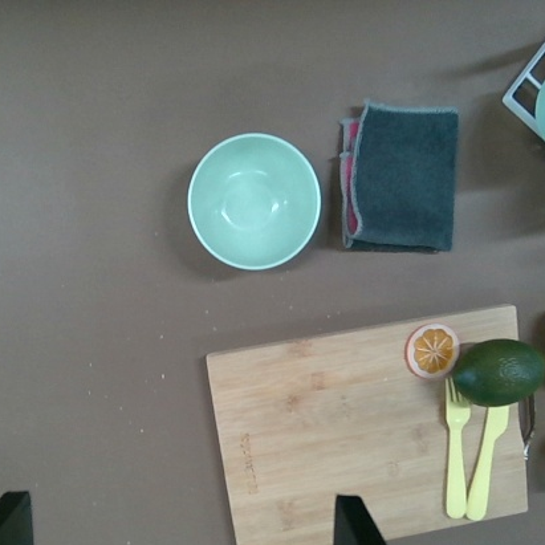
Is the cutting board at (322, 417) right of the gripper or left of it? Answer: Right.
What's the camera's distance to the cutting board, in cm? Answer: ~53.6cm.
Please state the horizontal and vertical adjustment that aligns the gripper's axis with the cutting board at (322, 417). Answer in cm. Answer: 11.9cm right and 8.4cm down.
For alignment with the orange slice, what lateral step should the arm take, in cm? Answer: 23.2cm right.
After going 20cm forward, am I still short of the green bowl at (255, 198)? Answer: Yes.
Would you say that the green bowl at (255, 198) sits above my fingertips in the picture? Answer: Yes.
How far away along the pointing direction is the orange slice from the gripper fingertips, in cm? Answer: ~36.4cm.
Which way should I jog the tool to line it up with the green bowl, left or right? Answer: Right.
